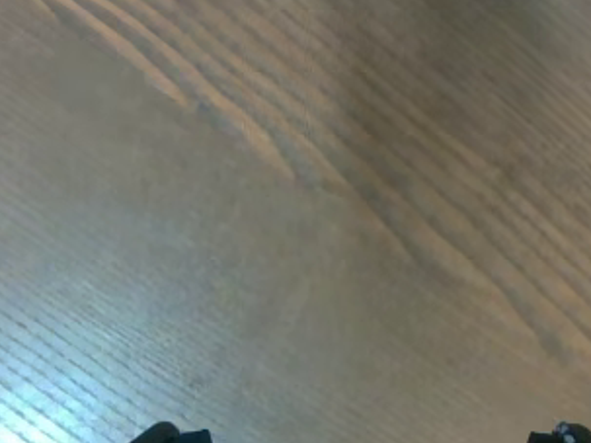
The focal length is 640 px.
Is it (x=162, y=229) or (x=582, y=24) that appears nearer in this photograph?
(x=162, y=229)

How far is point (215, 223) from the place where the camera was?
1.061 feet

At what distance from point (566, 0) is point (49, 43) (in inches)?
10.94

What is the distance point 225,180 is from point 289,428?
12.9 centimetres

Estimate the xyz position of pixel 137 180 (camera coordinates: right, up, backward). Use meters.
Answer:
(-0.075, 0.020, -0.321)

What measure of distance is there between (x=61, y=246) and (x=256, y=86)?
0.402 ft

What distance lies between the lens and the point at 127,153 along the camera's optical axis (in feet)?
1.053

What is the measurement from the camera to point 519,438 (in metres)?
0.334

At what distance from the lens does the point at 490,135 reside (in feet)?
1.122

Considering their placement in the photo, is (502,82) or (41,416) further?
(502,82)

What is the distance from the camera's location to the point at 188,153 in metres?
0.324

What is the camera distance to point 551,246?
1.123 ft

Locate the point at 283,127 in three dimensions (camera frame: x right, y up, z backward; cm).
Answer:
(-0.5, 4.8, -33.0)

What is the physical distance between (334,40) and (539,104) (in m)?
0.121

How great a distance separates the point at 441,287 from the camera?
0.334 metres

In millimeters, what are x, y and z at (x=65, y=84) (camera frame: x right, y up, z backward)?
(-109, 65, -320)

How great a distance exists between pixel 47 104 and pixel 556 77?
0.269m

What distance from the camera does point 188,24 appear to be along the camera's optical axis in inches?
12.90

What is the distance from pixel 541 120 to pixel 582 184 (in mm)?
44

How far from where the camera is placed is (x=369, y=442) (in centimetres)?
32.5
